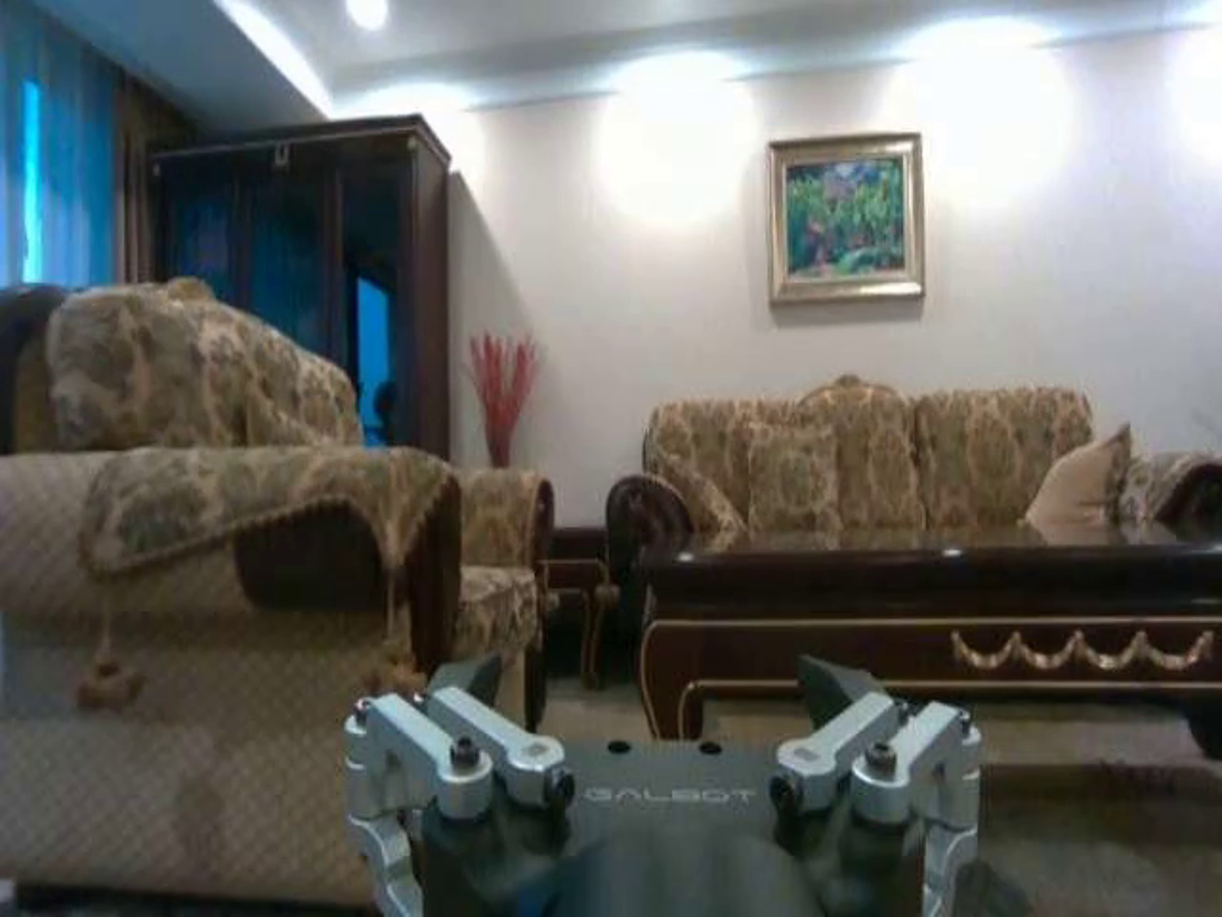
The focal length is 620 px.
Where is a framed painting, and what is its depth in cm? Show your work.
Position in the image: (844, 214)
Opposite edges: (769, 221), (922, 216)
Apparent size = sqrt((922 - 769)^2 + (221 - 216)^2) = 153 px
Physical size ≈ 78.0 cm
Depth = focal length * physical size / apparent size = 620 * 78.0 / 153 = 316.1 cm
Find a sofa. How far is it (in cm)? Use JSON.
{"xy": [898, 459], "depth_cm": 285.4}
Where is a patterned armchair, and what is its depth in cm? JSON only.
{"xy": [210, 631], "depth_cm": 115.9}
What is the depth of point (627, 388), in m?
3.338
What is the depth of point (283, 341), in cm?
177.2
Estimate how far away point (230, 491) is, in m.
1.058
